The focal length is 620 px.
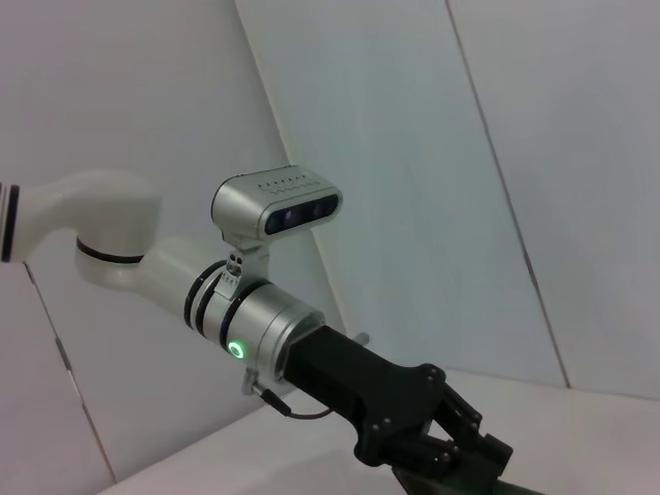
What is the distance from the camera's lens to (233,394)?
0.913 meters

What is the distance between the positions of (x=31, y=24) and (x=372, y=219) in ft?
1.648

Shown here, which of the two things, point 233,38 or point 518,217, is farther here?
point 233,38

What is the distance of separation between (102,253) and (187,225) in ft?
1.329

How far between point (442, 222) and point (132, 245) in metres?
0.396

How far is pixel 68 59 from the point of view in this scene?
814 mm

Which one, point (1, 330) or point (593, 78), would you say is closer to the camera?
point (593, 78)

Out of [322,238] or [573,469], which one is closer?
[573,469]

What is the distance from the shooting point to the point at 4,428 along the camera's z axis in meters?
0.764

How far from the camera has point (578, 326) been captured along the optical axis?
65.8 centimetres

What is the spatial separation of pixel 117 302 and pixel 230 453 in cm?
24.8

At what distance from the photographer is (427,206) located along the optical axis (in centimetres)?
77.1

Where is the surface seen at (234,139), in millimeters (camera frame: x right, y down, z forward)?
(-153, -163, 932)

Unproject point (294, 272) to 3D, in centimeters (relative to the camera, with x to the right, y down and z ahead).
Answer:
(-6.7, 3.7, 97.5)

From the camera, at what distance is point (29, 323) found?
2.563ft

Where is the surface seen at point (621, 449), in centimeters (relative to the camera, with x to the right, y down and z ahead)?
(25.7, 18.1, 57.0)

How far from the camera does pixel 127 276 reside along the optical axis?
48.9 cm

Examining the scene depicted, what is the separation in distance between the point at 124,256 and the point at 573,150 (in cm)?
41.6

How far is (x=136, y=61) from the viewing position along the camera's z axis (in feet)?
2.819

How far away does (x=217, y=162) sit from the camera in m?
0.916

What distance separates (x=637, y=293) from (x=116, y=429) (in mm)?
651
